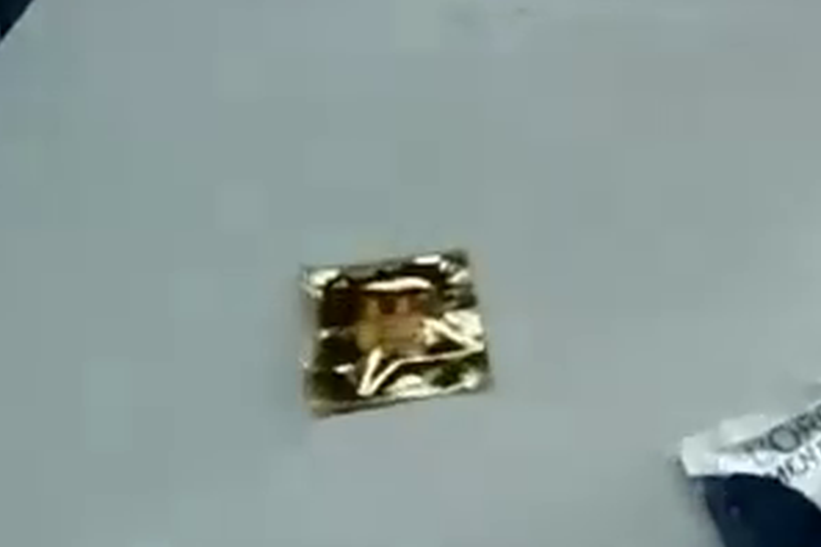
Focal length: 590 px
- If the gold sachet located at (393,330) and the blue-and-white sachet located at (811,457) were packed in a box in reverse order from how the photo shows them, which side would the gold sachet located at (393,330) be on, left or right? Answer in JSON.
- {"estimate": "right"}
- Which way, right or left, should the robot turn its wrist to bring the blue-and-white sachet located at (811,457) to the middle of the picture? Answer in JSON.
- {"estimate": "right"}
